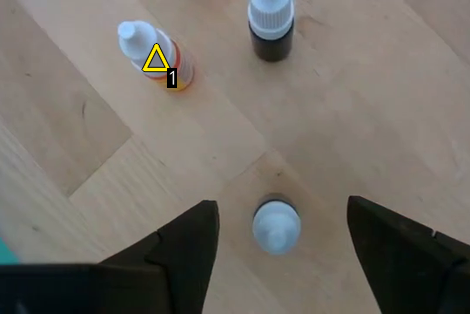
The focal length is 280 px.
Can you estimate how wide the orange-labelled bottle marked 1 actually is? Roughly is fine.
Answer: 17 millimeters
